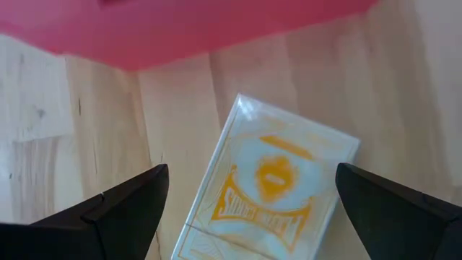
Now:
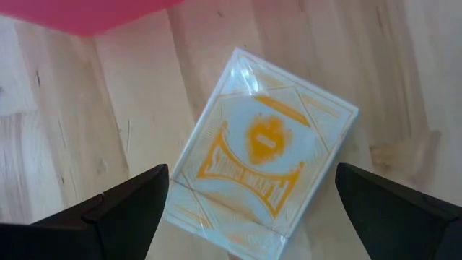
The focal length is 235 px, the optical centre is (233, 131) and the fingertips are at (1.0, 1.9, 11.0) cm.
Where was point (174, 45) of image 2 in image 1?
[213, 86]
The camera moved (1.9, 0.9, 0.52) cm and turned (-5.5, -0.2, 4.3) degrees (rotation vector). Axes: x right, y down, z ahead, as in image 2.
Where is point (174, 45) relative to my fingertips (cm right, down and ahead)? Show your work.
Same point in image 1: (213, 86)
Lens distortion: small
Without the rotation = (213, 86) rotated by (5.5, 0.2, -4.3) degrees = (209, 64)
Shift in x = 209 − 174 = 35 px
Pixels from centre = 209 − 233 = -24 px
Depth = (focal length × move right − pixels from centre × move ahead) / shift = (235 × 1.9 − (-24) × 0.52) / 35 = (446.5 − (-12.48)) / 35 = 458.98 / 35 = 13.1 cm
Right of the camera = (x − centre x) × depth / focal length = (174 − 233) × 13.1 / 235 = -3.3 cm
Down from the camera = (y − centre y) × depth / focal length = (45 − 131) × 13.1 / 235 = -4.8 cm
Offset = (right, down, depth) − fingertips = (-3.3, -4.8, 13.1) − (1.0, 1.9, 11.0) = (-4.3, -6.7, 2.1) cm
Would closing now pinch that exact spot? no
